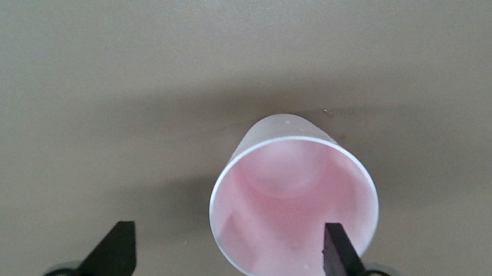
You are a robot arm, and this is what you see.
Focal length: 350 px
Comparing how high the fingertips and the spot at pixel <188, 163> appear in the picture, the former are lower.
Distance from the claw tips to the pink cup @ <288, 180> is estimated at 7.8 centimetres.
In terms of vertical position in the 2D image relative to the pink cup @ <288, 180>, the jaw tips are further down.
